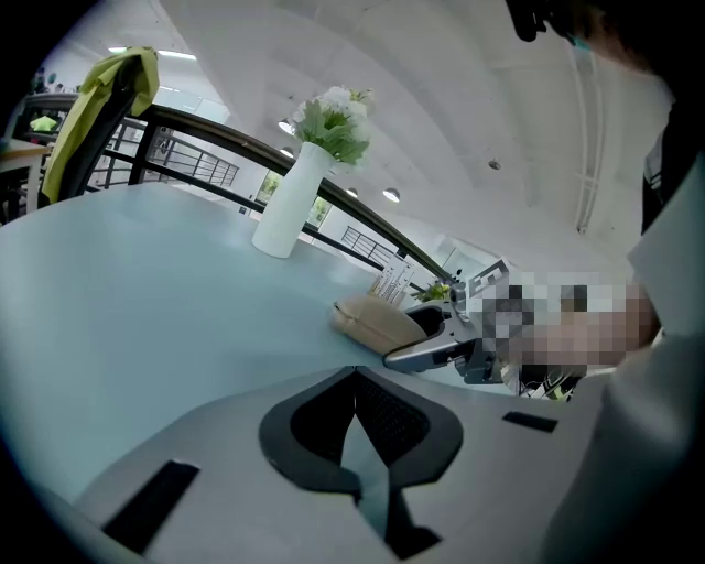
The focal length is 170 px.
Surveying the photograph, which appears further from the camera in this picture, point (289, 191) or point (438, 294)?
point (438, 294)

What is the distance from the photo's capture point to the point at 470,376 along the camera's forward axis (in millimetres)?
189

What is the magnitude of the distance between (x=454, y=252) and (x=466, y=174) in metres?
2.353

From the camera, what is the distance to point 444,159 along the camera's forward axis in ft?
9.759

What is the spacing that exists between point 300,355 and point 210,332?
0.086 meters

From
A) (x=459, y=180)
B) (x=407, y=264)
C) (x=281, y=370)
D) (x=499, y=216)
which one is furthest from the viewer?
(x=459, y=180)

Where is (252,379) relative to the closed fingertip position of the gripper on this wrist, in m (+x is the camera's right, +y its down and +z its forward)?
(-0.085, 0.020, -0.004)

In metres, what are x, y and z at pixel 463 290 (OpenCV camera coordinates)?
(0.144, 0.008, 0.194)

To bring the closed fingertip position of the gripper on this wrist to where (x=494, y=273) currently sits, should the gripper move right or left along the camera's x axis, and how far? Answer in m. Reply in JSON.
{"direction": "right", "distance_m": 0.156}

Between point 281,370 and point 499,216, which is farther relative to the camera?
point 499,216

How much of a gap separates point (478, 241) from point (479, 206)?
0.859 m

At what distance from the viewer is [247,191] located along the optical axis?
4818 millimetres

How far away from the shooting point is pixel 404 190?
4.864m

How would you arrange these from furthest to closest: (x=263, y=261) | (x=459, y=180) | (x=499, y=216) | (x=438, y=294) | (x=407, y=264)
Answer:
(x=459, y=180), (x=499, y=216), (x=407, y=264), (x=438, y=294), (x=263, y=261)

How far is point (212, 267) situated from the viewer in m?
0.183

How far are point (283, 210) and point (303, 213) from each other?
0.145 ft

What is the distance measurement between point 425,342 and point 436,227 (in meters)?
4.880

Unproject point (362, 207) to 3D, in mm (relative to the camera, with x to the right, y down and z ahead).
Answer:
(47, -361, 746)

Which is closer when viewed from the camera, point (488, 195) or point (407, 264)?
point (407, 264)

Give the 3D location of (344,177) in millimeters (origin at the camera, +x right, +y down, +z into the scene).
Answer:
(-314, -3807, 5382)

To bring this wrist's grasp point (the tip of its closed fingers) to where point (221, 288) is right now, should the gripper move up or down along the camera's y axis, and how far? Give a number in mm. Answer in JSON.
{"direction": "up", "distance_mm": 48}

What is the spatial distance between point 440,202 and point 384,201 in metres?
1.989

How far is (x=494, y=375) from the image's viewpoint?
0.175 meters

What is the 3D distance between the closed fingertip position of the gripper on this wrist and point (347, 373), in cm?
1.7

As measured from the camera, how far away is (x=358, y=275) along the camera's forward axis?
0.606 meters

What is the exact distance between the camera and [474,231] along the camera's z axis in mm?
3436

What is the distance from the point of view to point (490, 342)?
0.141 m
